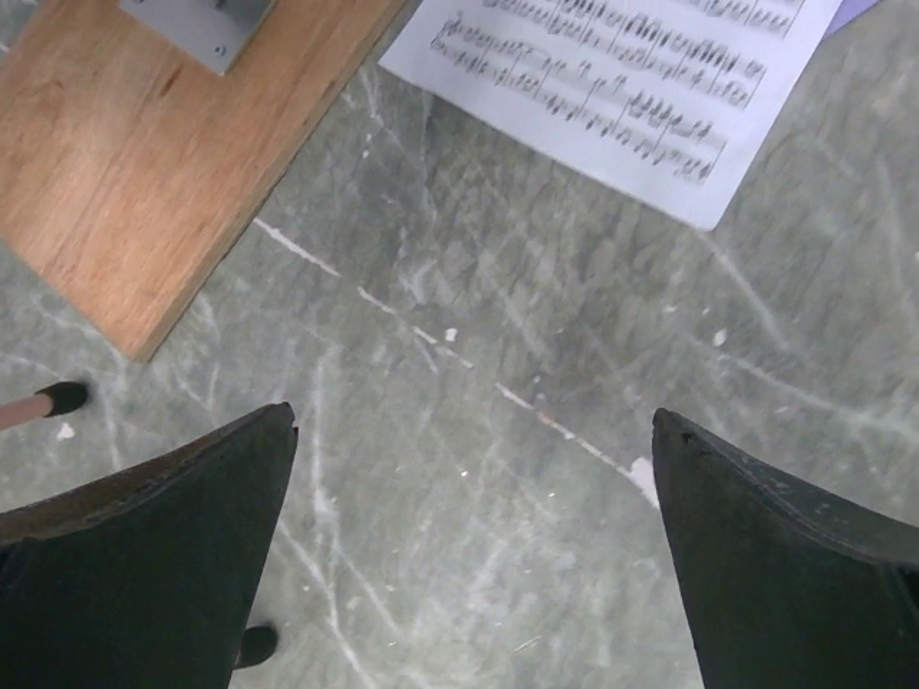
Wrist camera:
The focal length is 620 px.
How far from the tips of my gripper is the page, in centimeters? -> 26.6 cm
